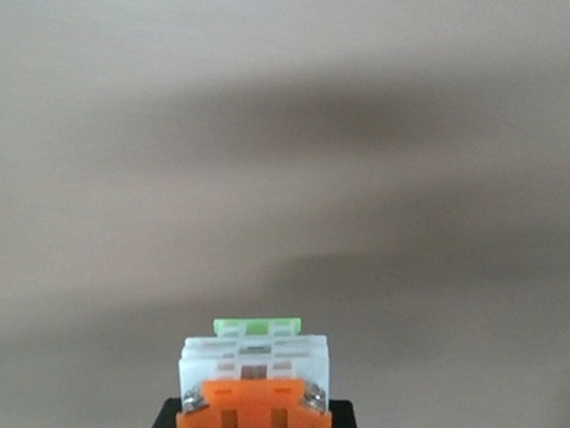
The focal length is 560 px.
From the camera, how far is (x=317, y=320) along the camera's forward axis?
0.796 ft

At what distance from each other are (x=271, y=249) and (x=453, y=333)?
0.090m

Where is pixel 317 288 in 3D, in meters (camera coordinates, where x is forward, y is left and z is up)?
(0.238, -0.014, -0.032)

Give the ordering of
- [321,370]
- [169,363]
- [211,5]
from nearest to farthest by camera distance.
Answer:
1. [321,370]
2. [211,5]
3. [169,363]

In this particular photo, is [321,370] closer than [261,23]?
Yes

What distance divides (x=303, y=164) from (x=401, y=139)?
39mm

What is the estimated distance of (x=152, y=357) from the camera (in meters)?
0.249

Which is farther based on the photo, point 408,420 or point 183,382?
point 408,420

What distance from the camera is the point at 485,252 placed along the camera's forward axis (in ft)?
0.763

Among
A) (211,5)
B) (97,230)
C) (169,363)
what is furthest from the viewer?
(169,363)

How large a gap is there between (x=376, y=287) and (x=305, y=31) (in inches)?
4.24

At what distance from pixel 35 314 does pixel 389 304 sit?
15.3 centimetres

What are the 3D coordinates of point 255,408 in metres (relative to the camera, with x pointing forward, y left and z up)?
(0.138, 0.007, -0.048)

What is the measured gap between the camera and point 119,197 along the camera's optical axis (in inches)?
8.82

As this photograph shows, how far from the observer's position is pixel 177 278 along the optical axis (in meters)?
0.236

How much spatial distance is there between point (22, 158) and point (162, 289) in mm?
76

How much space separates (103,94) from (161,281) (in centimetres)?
7.9

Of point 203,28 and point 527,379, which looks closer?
point 203,28

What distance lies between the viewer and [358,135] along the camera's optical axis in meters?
0.216

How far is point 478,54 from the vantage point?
0.206m

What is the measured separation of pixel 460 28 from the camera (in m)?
0.203

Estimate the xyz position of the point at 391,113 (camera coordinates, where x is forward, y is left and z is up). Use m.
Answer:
(0.213, -0.041, 0.038)

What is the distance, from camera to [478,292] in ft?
0.784
